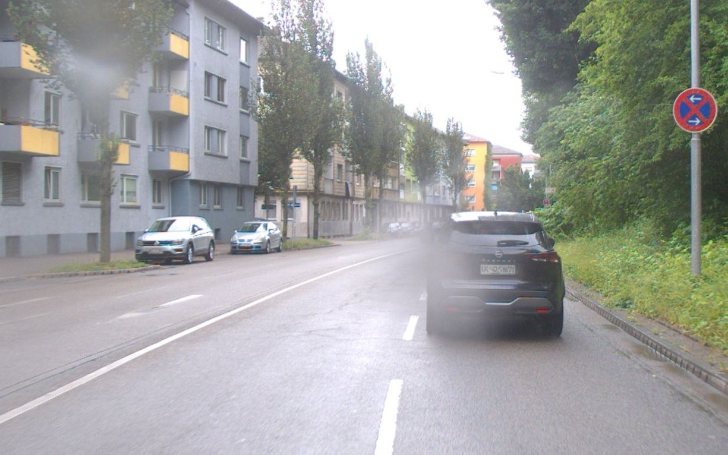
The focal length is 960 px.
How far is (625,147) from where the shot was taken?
19.7 meters

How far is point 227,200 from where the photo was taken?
179ft

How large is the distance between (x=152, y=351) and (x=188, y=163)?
3828 centimetres

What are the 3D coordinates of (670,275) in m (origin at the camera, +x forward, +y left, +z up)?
(14.36, -4.68, -0.71)

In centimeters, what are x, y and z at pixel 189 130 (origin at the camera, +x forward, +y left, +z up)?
(4891, 870, 461)

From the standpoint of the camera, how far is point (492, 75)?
5284 cm

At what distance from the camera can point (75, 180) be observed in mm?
39439

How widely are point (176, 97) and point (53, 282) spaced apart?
23.0 metres

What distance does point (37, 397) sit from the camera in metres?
8.48

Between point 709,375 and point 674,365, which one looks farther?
point 674,365

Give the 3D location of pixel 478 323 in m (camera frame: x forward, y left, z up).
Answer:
(11.65, -1.40, -1.12)

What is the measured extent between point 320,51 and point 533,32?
60.6ft

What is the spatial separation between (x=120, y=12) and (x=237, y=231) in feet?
61.2

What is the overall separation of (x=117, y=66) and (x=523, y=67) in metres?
20.7

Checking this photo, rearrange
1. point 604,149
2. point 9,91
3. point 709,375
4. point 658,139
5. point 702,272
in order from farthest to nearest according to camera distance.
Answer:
point 9,91
point 604,149
point 658,139
point 702,272
point 709,375

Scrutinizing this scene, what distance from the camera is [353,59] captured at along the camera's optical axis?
246 ft

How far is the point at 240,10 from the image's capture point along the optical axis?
173 feet

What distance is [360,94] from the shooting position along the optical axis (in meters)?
74.7

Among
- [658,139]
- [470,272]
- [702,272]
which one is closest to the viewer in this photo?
[470,272]

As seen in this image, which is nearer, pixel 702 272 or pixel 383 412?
pixel 383 412

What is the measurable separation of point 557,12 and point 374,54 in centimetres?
3267

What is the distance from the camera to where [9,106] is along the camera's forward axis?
36.4m

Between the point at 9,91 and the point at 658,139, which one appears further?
the point at 9,91
